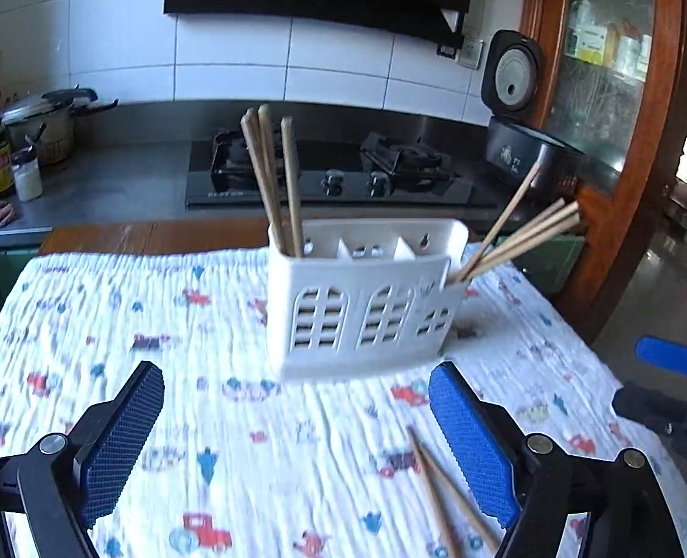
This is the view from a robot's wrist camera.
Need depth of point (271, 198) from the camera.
9.9 in
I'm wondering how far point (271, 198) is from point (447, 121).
45.5 in
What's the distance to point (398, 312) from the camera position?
13.2 in
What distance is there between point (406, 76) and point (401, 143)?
10.4 in
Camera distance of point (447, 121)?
47.5 in
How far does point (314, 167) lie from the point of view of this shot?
35.5 in
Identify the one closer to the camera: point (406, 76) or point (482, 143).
Point (406, 76)
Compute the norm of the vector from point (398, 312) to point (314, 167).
25.8 in
